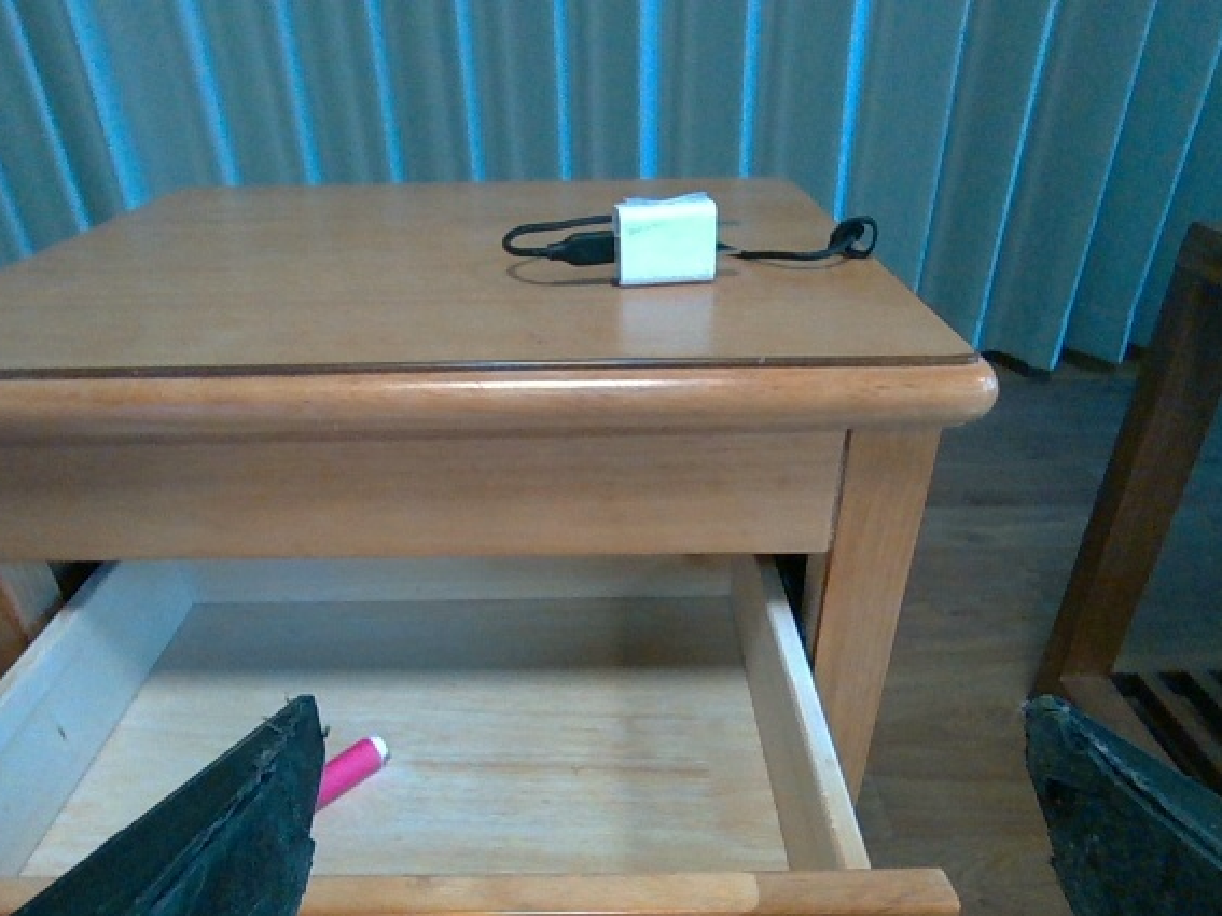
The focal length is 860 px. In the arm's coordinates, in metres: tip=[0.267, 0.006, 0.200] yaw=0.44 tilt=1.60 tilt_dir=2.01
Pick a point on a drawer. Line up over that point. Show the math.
Drawer: at (783, 714)
Going straight down, the gripper lands: below the picture
Error right in the picture ~ 0.068 m
Error up in the picture ~ 0.209 m
Picture right, in the arm's axes = (cos(yaw), sin(yaw)) = (cos(0.44), sin(0.44)) = (0.905, 0.426)
Picture up, in the arm's axes = (-sin(yaw), cos(yaw)) = (-0.426, 0.905)
Move = error right * picture right + error up * picture up = 0.068 * (0.905, 0.426) + 0.209 * (-0.426, 0.905) = (-0.027, 0.218) m
Target = tip + move = (0.267, 0.006) + (-0.027, 0.218) = (0.240, 0.224) m
Length of the move = sqrt((-0.027)**2 + 0.218**2) = 0.220 m
Lined up to begin with (within 0.02 m)? 0.220 >= 0.02, so no
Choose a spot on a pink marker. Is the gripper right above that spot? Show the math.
Pink marker: at (348, 768)
Going straight down, the gripper lands: below the picture
Error right in the picture ~ -0.131 m
Error up in the picture ~ 0.225 m
Picture right, in the arm's axes = (cos(yaw), sin(yaw)) = (cos(0.44), sin(0.44)) = (0.905, 0.426)
Picture up, in the arm's axes = (-sin(yaw), cos(yaw)) = (-0.426, 0.905)
Move = error right * picture right + error up * picture up = -0.131 * (0.905, 0.426) + 0.225 * (-0.426, 0.905) = (-0.214, 0.148) m
Target = tip + move = (0.267, 0.006) + (-0.214, 0.148) = (0.053, 0.154) m
Length of the move = sqrt((-0.214)**2 + 0.148**2) = 0.260 m
Lined up (within 0.02 m)? 0.260 >= 0.02, so no
